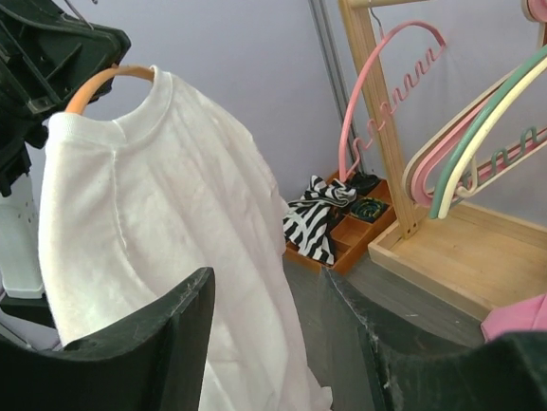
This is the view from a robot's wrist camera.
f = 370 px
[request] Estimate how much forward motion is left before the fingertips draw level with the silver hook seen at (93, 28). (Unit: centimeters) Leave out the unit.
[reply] 22.1
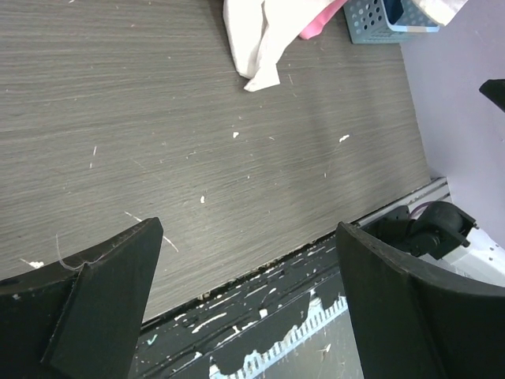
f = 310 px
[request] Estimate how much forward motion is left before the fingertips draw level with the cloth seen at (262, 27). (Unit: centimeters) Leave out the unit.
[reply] 37.4
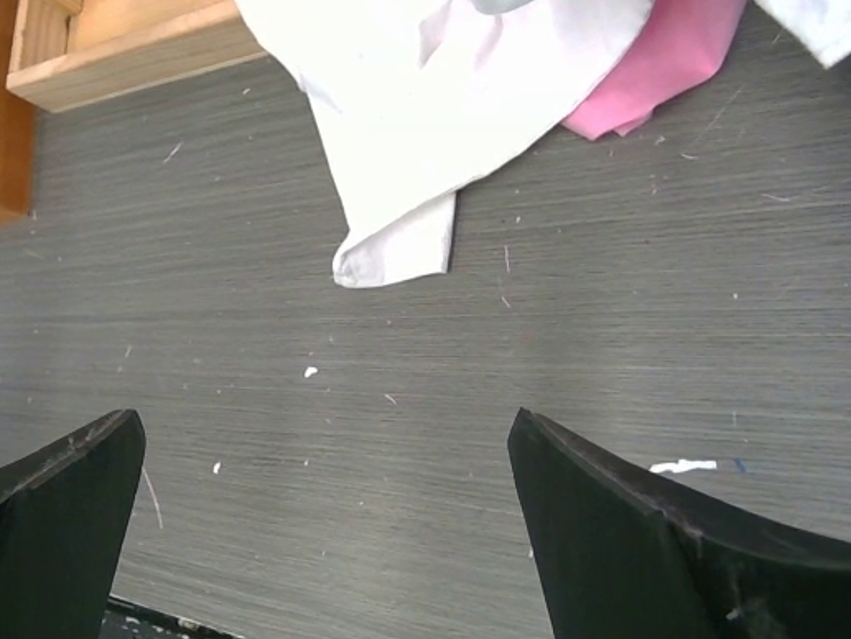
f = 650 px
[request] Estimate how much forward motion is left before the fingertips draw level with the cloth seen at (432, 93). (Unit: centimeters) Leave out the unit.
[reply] 28.8
